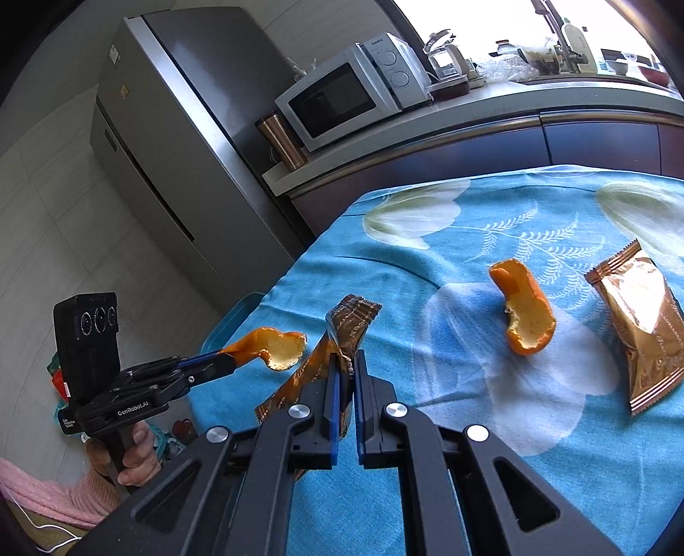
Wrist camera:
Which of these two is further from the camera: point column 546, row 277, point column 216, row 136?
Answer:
Point column 216, row 136.
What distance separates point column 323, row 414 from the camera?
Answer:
77 millimetres.
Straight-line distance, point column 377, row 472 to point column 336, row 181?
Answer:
661 millimetres.
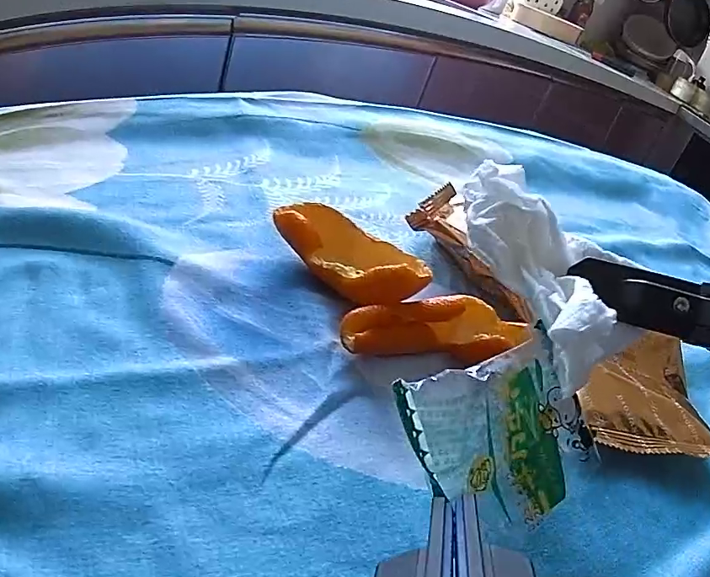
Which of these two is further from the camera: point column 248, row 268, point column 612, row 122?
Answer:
Point column 612, row 122.
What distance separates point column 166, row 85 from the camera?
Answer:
557 millimetres.
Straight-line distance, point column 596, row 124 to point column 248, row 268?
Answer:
1177 millimetres.
